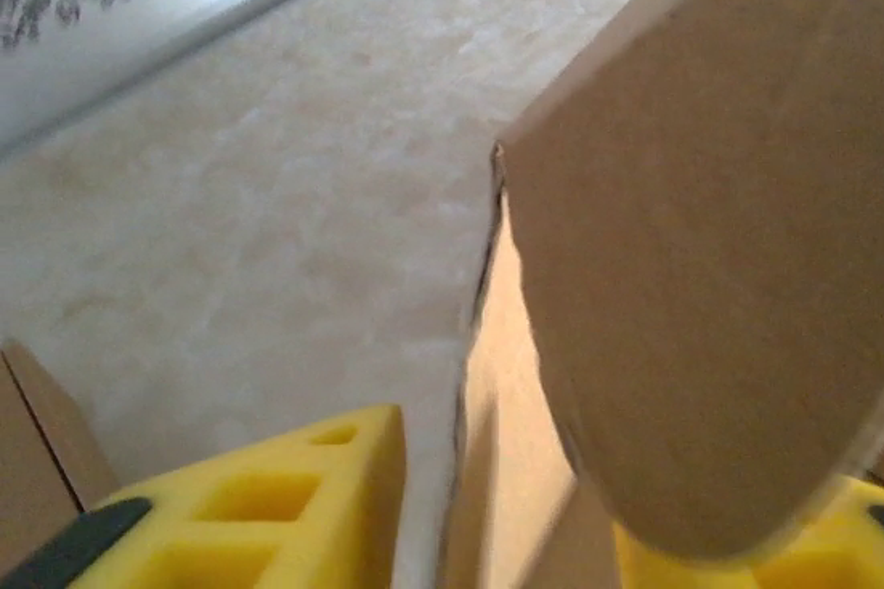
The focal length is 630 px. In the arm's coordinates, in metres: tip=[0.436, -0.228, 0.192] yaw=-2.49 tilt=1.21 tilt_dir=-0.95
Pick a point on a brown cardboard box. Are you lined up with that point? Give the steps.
Brown cardboard box: at (55, 472)
Spot straight below the gripper: below the image
Gap right in the image ~ -0.135 m
Gap up in the image ~ 0.035 m
Image right, in the arm's axes = (cos(yaw), sin(yaw)) = (cos(-2.49), sin(-2.49)) = (-0.795, -0.606)
Image up, in the arm's axes = (-sin(yaw), cos(yaw)) = (0.606, -0.795)
Move = gap right * image right + gap up * image up = -0.135 * (-0.795, -0.606) + 0.035 * (0.606, -0.795) = (0.129, 0.054) m
New position = tip + move = (0.436, -0.228) + (0.129, 0.054) = (0.565, -0.174) m
Distance to move = sqrt(0.129**2 + 0.054**2) = 0.140 m
Lined up (within 0.02 m)? 0.140 >= 0.02, so no
